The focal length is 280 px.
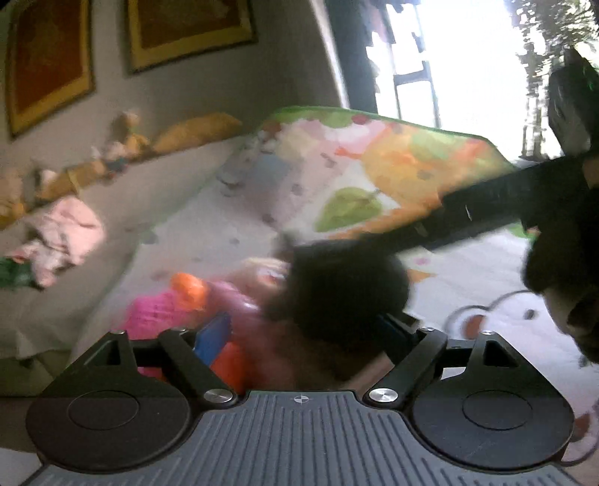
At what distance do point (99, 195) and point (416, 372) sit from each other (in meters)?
1.369

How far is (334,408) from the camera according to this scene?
0.057 m

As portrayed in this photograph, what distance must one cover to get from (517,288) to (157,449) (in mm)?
365

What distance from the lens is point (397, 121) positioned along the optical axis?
63.8 cm

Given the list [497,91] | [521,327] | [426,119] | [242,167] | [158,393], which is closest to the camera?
[158,393]

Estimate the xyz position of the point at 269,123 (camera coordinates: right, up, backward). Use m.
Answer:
(-0.089, 0.355, -0.740)

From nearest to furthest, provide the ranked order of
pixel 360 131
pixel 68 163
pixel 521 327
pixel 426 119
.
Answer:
pixel 521 327 → pixel 360 131 → pixel 68 163 → pixel 426 119

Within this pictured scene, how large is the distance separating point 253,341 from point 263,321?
0.054 feet

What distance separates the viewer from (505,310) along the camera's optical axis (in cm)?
23.9

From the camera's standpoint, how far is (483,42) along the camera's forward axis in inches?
58.79

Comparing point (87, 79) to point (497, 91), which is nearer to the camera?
point (87, 79)

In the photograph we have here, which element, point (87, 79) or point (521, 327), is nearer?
point (521, 327)

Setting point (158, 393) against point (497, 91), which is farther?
point (497, 91)

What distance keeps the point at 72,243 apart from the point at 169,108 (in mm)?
788

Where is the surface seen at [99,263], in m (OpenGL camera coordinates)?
(-0.688, -0.050, -0.782)

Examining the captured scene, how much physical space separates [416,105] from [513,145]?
1223 millimetres

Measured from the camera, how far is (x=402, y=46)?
89.10 inches

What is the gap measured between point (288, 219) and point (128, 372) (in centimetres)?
58.1

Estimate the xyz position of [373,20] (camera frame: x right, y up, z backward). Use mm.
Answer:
(613, 1933, -1733)

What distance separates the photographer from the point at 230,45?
1129 millimetres

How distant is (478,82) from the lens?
71.40 inches

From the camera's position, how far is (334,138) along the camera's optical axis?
2.134ft

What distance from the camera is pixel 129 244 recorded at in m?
0.882
